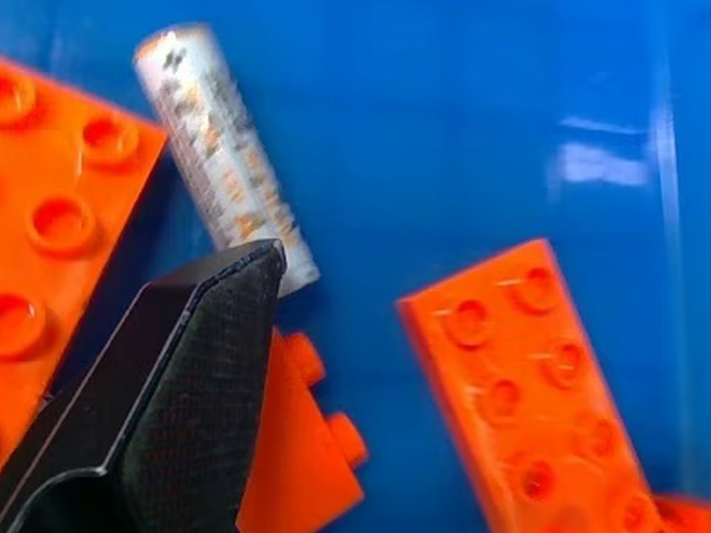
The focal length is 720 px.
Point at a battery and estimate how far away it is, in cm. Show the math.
Location: (221, 154)
Endpoints: (185, 180), (261, 146)
Size in the image = sqrt((261 - 185)^2 + (180 - 146)^2) = 83 px
Actual size: about 1.3 cm
Depth = focal length * actual size / size in the image = 720 * 1.3 / 83 = 11.3 cm
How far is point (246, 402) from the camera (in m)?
0.09
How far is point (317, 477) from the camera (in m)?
0.11
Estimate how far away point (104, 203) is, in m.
0.10
